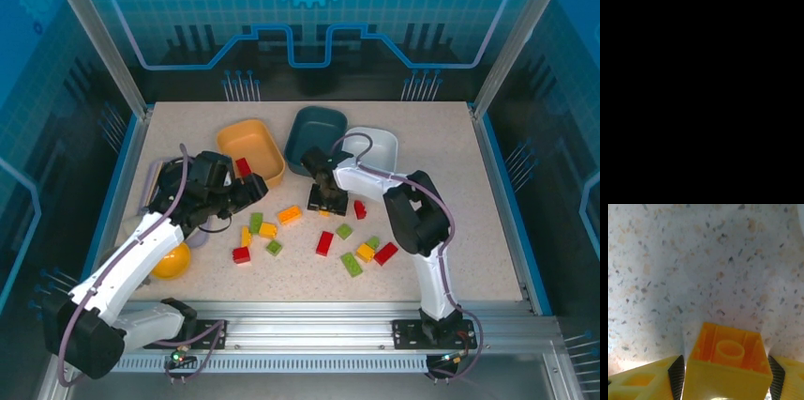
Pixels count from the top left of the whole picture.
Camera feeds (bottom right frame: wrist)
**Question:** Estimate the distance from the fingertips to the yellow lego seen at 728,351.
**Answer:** roughly 2.1 cm

